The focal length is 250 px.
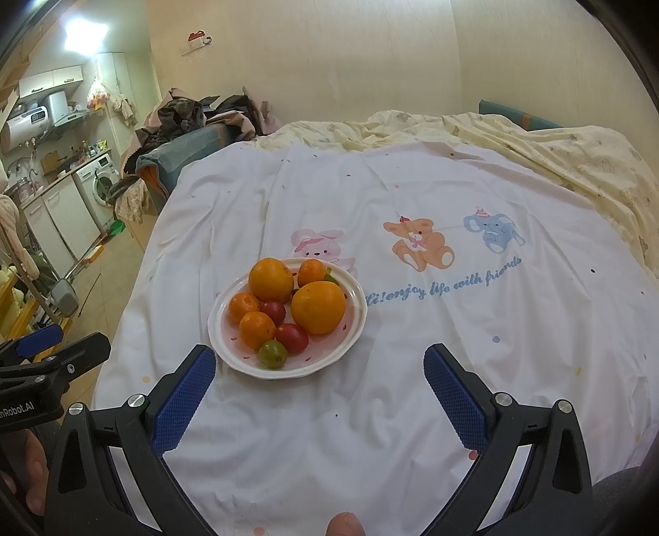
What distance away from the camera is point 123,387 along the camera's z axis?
0.220 metres

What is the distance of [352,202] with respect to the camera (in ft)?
1.646

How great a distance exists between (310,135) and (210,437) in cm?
96.1

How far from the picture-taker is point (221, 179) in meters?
0.608

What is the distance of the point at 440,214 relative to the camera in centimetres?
43.2

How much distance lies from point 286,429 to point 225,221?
1.377 ft

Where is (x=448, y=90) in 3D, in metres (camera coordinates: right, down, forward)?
(0.872, -1.246, 1.219)

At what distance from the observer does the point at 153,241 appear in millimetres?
450

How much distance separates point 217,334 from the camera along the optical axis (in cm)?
28.5

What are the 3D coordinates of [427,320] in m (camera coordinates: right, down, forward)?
(0.126, 0.054, 0.276)

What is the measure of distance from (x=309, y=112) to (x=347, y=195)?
1.169 m

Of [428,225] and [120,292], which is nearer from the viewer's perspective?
[428,225]

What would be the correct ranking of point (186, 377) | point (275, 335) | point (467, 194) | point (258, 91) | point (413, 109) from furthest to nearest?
point (413, 109), point (258, 91), point (467, 194), point (275, 335), point (186, 377)

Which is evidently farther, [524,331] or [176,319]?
[176,319]

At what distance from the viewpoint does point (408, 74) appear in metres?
1.193

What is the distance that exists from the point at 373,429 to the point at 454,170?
0.649 m

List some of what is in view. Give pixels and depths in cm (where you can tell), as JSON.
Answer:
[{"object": "cream wall", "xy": [371, 62], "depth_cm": 116.2}, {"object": "white sheet", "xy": [412, 412], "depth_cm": 20.1}, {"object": "pale yellow quilt", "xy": [577, 157]}]

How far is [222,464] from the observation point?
17.5 centimetres
